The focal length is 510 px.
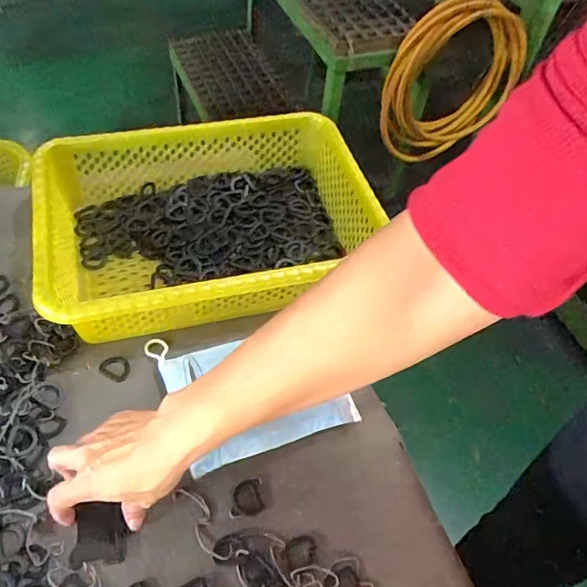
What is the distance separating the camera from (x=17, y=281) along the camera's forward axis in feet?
1.78

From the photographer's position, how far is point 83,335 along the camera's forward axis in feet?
1.63

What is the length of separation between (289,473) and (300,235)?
29.0 centimetres

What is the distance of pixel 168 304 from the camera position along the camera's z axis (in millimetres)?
455

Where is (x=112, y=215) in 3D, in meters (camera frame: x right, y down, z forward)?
(-0.223, -0.096, 0.617)

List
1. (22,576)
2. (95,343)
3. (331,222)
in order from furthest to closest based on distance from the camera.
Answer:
(331,222) > (95,343) > (22,576)

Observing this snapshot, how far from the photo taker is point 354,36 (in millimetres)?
1245

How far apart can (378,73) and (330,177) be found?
29.03 inches

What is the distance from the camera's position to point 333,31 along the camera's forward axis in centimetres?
122.5

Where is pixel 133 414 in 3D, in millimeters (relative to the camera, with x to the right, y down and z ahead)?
(-121, 92, 375)

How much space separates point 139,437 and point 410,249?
0.724 feet

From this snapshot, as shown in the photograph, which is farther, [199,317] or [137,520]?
[199,317]

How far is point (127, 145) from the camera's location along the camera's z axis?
59.3 cm

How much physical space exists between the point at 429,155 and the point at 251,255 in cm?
105.2

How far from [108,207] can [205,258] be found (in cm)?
15.3

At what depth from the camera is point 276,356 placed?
0.31 meters

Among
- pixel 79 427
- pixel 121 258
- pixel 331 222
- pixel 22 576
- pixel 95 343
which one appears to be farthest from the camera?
pixel 331 222

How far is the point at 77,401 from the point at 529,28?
4.484 ft

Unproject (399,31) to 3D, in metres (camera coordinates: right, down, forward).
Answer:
(0.248, -0.622, 1.249)

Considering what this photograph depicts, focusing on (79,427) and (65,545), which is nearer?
(65,545)

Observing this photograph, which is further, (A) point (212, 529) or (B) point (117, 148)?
(B) point (117, 148)

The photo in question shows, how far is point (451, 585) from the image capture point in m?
0.41

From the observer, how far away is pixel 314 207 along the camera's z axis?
652 mm
